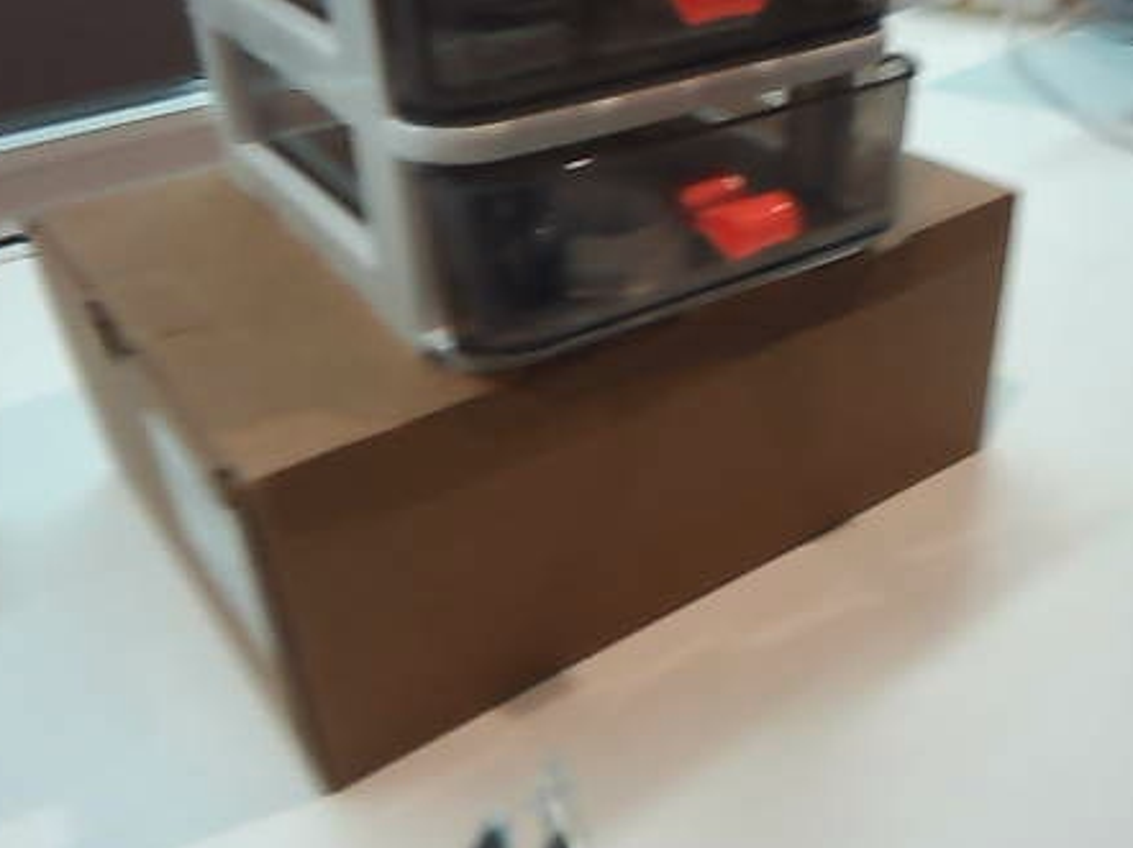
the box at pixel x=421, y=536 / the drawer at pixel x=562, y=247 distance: 0.072 meters
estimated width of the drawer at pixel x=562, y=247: 0.040 meters
